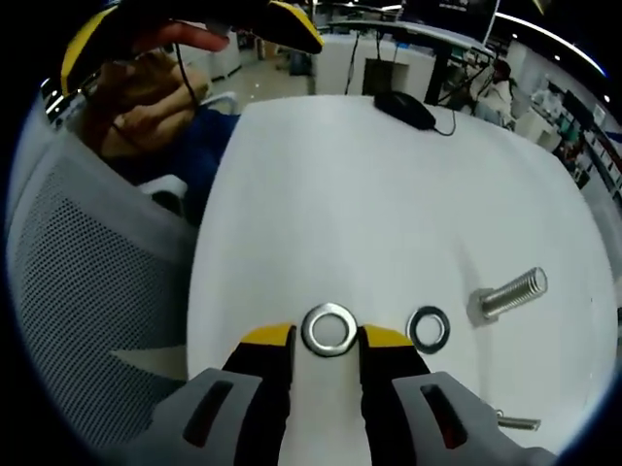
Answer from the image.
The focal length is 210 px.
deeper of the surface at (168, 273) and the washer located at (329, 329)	The surface at (168, 273)
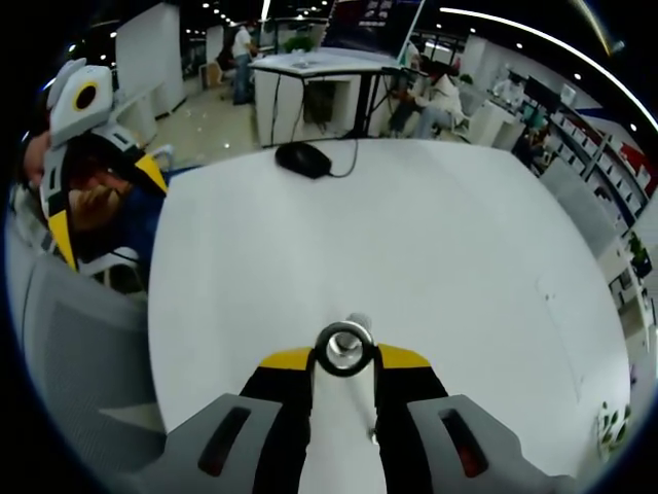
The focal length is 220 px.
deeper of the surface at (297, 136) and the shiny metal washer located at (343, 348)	The surface at (297, 136)
